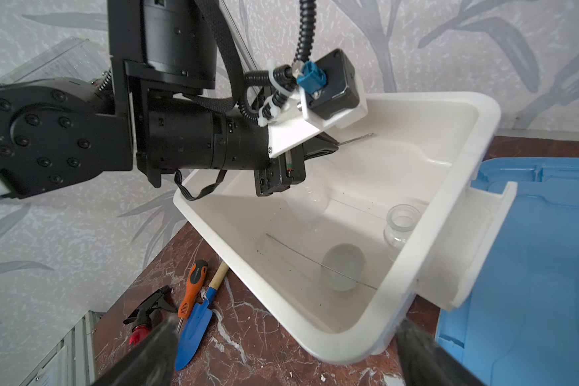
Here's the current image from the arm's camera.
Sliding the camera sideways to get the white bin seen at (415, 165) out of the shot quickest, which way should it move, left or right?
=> left
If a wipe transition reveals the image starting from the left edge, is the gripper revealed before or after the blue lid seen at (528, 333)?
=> before
